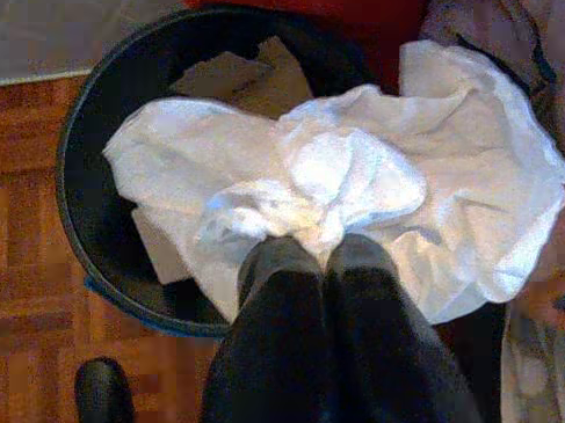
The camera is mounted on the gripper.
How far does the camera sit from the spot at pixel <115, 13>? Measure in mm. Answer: 631 millimeters
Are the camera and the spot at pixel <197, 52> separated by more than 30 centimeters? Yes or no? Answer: Yes
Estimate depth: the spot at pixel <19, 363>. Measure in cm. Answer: 66.1 centimeters
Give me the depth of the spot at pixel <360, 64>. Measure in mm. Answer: 424 millimeters
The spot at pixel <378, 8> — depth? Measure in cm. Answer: 41.4 centimeters
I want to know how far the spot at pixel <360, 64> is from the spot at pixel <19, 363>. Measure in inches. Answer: 23.8 inches
